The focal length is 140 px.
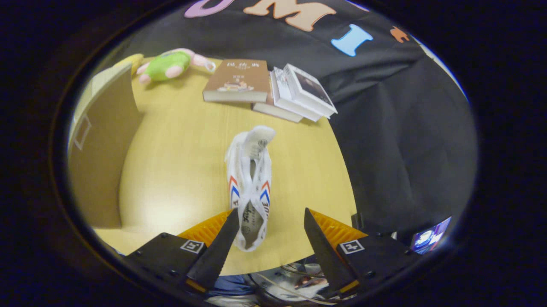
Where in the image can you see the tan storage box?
(100, 149)

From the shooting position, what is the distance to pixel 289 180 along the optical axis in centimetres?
34.4

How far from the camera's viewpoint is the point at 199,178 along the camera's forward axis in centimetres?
23.6

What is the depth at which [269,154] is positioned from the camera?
34.7 cm

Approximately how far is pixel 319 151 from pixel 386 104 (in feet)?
2.424

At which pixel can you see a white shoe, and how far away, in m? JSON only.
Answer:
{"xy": [251, 183], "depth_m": 0.212}

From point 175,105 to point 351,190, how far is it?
0.638m

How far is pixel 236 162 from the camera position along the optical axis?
0.225 metres

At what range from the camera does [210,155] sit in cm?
26.8

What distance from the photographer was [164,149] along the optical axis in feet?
0.709

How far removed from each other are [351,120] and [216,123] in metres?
0.947

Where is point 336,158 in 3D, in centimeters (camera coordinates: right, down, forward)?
(21.7, 0.0, 48.1)

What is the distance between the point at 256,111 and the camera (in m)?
0.389

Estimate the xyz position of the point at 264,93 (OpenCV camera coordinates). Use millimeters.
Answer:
(-31, -194, 323)

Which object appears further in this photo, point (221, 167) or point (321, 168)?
point (321, 168)

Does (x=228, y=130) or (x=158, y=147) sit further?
(x=228, y=130)

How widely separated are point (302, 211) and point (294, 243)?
0.318 feet

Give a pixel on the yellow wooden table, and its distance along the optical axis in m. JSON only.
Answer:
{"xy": [179, 170], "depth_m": 0.221}

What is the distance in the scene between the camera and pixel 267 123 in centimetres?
39.1

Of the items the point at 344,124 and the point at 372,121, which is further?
the point at 344,124
